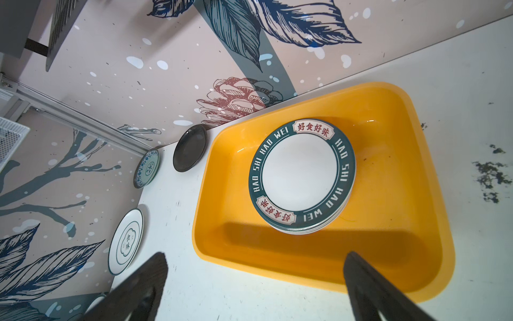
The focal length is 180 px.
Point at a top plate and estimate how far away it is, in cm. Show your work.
Pixel: (323, 185)
Endpoints: (269, 223), (334, 126)
Size in pixels = √((334 − 269)² + (223 − 126)²) = 117 px
True size ≈ 18.0 cm
Depth = focal length × true size ÷ size in pixels = 180 × 18.0 ÷ 117 = 27.7 cm
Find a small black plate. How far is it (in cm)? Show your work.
Pixel: (191, 146)
Endpoints: (176, 170), (204, 127)
Size in pixels = √((204 − 176)² + (170 − 127)²) = 51 px
True size ≈ 14.9 cm
Depth = focal length × true size ÷ size in pixels = 180 × 14.9 ÷ 51 = 52.6 cm
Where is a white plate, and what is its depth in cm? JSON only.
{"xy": [123, 244], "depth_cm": 57.4}
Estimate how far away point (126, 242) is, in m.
0.57
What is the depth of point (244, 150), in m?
0.43
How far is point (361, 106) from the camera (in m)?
0.28
